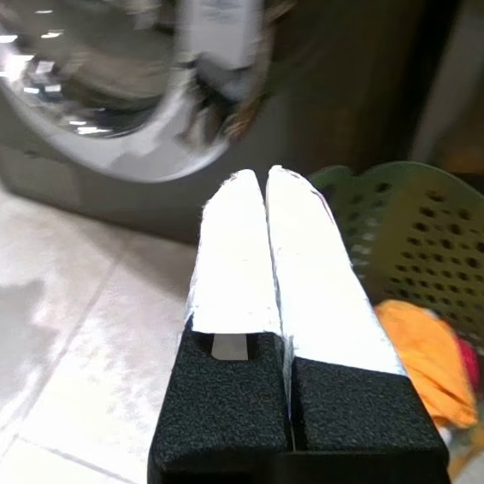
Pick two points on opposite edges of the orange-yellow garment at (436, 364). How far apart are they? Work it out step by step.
True size ≈ 19.4 cm
Edge pixels: (403, 301), (469, 426)
Apparent size = √((469 − 403)² + (426 − 301)²) = 141 px
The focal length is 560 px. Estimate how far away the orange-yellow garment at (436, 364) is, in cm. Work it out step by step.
Depth = focal length × true size / apparent size = 560 × 19.4 / 141 = 77.0 cm
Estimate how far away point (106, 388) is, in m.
0.823
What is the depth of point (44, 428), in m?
0.782
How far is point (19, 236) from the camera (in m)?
1.007
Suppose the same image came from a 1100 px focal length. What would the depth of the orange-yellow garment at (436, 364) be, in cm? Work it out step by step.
Depth = focal length × true size / apparent size = 1100 × 19.4 / 141 = 151.3 cm
